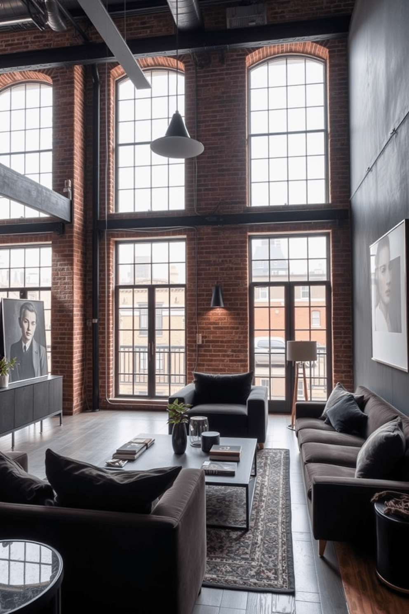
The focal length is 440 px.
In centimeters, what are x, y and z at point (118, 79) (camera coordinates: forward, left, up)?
(786, 156, 410)

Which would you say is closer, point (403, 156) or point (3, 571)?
point (3, 571)

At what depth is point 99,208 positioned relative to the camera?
7.62 m

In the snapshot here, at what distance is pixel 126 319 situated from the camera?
7.79m

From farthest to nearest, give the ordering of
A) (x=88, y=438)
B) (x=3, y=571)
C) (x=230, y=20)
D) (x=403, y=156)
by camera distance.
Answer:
(x=230, y=20) → (x=88, y=438) → (x=403, y=156) → (x=3, y=571)

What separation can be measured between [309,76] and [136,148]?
3200 millimetres

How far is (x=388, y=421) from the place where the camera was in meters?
3.46

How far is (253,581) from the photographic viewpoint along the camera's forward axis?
2.59m

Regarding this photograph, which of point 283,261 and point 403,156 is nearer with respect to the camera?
point 403,156

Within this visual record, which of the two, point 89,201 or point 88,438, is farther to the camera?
point 89,201

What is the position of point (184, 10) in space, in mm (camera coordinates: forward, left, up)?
(6148, 282, 4191)

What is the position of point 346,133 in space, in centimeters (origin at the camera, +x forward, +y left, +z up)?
(694, -227, 277)

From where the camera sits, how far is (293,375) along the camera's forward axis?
712 centimetres

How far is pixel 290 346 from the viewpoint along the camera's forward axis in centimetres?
598

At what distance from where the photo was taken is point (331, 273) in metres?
6.98

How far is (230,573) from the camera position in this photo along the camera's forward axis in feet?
8.77

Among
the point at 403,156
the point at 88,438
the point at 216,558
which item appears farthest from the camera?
the point at 88,438

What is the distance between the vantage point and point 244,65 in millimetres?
7246

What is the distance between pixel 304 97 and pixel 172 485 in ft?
22.8

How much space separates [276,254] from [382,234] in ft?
9.34

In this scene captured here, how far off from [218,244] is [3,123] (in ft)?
15.5

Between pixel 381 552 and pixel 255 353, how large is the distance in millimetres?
4822

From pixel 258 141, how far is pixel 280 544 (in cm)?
627
